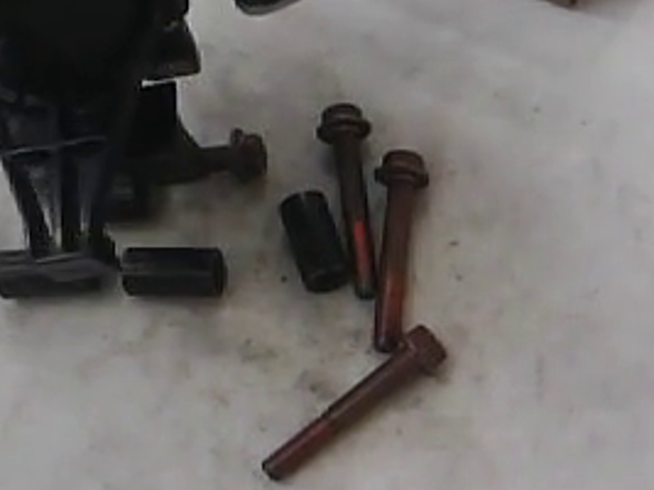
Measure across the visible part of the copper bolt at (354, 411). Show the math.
Real size ≈ 7.3 cm
Edge pixels: (277, 481), (436, 339)
Apparent size = sqrt((436 - 277)^2 + (481 - 339)^2) = 213 px
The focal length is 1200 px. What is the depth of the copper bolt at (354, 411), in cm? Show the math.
Distance = focal length * real size / apparent size = 1200 * 7.3 / 213 = 41.1 cm
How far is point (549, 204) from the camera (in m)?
0.440
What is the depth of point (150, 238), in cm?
45.0
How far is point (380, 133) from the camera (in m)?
0.457
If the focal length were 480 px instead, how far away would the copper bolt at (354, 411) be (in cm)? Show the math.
Distance = focal length * real size / apparent size = 480 * 7.3 / 213 = 16.5 cm
